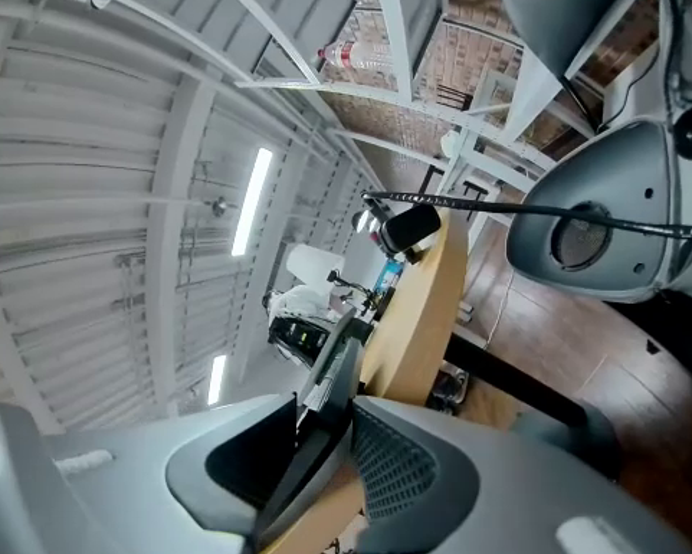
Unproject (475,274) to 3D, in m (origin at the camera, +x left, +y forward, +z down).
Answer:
(-1.385, 2.173, -0.046)

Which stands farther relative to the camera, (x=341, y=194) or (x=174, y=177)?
(x=341, y=194)

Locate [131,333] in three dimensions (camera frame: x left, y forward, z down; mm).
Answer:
(2449, 1788, 603)

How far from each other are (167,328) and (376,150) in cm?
400.0

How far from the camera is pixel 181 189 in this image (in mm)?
1563

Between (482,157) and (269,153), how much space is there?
1895 millimetres

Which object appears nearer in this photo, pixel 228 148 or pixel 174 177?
pixel 174 177

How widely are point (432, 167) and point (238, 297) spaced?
3.630 m

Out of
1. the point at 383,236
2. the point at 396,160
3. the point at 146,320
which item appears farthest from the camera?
the point at 396,160

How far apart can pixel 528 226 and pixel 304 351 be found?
3.802 feet

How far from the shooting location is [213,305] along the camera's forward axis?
10.027ft

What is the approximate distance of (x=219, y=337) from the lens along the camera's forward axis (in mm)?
3476

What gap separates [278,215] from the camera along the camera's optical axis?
3387 millimetres

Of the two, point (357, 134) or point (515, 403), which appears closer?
point (515, 403)

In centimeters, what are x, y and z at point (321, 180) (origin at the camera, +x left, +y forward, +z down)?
(45.8, 407.8, -188.5)

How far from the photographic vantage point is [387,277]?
6.571 ft

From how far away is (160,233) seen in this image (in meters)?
1.579

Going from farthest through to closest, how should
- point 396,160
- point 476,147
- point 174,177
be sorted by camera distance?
point 396,160
point 174,177
point 476,147

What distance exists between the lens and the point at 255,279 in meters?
3.668

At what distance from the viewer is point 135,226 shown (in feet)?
4.965

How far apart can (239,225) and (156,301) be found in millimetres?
1208

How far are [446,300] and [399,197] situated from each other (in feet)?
0.494

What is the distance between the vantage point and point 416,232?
27.5 cm
